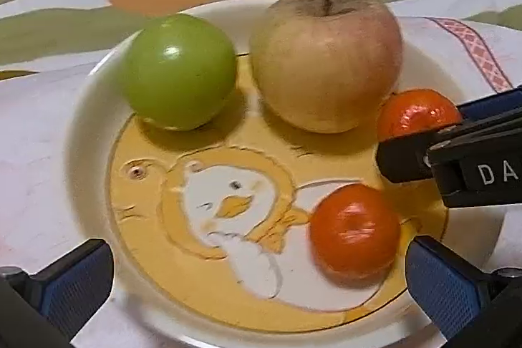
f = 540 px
**Question:** Shove the green apple at x=180, y=70 toward the reddish apple at x=325, y=67: does it go left or right in this picture?
**Answer:** right

**Question:** To place a cup beside the reddish apple at x=325, y=67 on the side away from the green apple at x=180, y=70, should it go left or right of the reddish apple at x=325, y=67 in the image?
**Answer:** right

